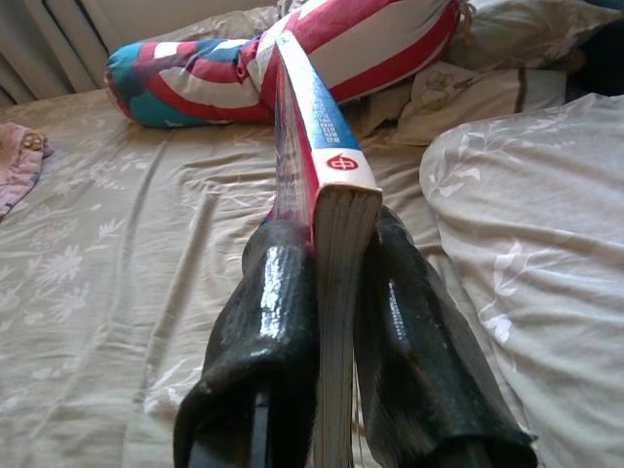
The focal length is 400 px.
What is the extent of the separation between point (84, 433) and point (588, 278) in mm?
531

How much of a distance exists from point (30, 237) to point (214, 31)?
0.743 metres

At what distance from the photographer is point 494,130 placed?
537 millimetres

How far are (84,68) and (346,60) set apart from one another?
1.146 metres

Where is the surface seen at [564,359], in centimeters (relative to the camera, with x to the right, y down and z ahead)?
(20.4, 10.3, 30.6)

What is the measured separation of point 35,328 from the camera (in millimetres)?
573

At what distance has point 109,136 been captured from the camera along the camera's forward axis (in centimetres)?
106.0

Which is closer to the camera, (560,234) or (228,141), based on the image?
(560,234)

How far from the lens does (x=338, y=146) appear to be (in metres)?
0.081

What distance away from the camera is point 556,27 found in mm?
677

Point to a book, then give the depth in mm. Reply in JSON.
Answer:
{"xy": [318, 146], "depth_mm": 81}

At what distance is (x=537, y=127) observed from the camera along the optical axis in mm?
521

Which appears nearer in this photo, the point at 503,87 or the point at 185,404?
the point at 185,404

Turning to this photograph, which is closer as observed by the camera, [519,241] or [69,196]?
[519,241]

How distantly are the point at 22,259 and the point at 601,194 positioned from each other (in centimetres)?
89.1

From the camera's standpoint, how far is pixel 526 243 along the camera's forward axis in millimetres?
393

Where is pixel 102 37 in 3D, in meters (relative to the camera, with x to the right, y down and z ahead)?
(-0.702, -0.658, 1.326)

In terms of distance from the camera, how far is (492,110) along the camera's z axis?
2.292ft
